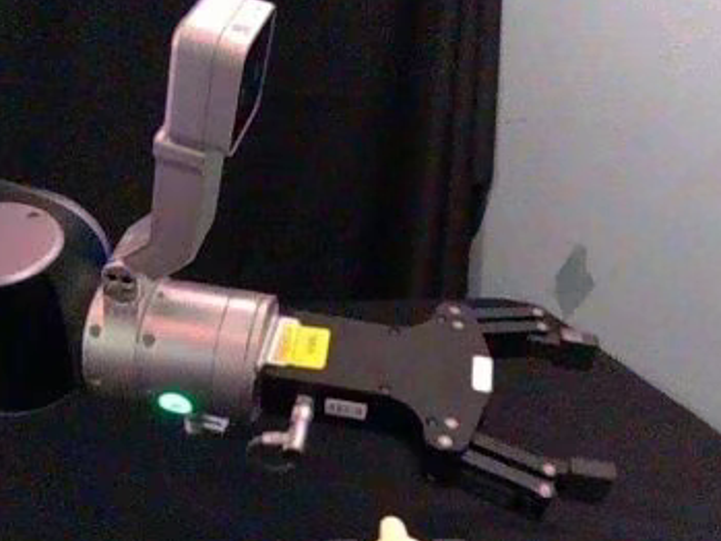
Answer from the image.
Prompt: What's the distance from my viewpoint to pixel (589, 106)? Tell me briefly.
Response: 0.776 m or so.

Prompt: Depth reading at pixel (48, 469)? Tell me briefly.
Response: 0.513 m from the camera.

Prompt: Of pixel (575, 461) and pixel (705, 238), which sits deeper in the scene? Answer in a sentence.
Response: That's pixel (705, 238).

